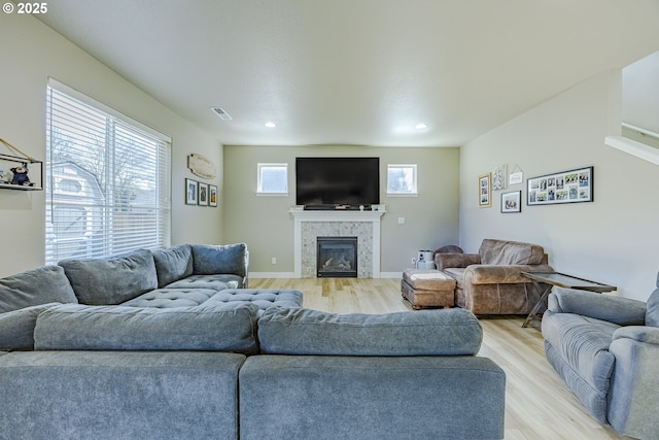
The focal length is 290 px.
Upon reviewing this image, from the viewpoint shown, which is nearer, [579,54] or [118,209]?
[579,54]

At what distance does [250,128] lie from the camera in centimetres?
452

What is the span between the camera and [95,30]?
2.15m

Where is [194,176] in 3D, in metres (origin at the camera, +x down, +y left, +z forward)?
(-0.66, 2.06, 4.48)

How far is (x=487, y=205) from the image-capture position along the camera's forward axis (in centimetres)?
470

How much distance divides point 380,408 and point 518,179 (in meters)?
4.00

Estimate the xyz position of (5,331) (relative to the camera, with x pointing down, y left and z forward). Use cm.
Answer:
(40, 116, 105)

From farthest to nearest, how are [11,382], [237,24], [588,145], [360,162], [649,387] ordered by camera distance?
[360,162], [588,145], [237,24], [649,387], [11,382]

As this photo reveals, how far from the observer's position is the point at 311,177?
18.4 feet

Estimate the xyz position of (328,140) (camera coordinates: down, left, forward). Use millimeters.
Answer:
(-1414, 9, 5246)

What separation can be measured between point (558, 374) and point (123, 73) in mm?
4493

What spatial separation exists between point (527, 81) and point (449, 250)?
3113mm

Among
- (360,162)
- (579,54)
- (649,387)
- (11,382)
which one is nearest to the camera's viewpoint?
(11,382)

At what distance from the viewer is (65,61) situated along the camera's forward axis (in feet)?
7.52

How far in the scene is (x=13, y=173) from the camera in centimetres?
190

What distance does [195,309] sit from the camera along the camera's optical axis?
1.19 metres

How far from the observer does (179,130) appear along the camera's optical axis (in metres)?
4.04

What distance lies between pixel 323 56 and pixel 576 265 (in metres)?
3.25

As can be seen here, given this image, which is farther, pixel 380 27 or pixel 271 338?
pixel 380 27

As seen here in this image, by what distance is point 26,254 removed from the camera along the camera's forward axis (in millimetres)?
2031

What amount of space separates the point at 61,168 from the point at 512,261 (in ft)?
15.2

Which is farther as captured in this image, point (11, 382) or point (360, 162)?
point (360, 162)

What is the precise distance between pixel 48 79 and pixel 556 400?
13.8 ft
